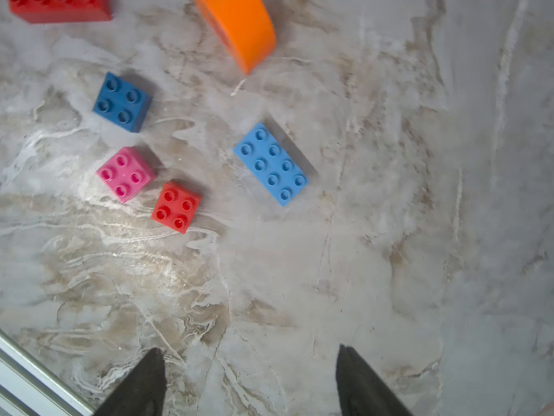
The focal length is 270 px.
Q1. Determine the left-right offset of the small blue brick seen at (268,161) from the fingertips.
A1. That's 1.1 cm to the right.

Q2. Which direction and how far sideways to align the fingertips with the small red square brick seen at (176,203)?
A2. 6.7 cm to the left.

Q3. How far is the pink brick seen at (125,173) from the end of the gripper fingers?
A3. About 18.1 cm from the pink brick seen at (125,173).

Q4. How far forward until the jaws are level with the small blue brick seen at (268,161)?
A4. 15.8 cm or so.

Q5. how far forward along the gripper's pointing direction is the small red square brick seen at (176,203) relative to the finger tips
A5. 14.4 cm.

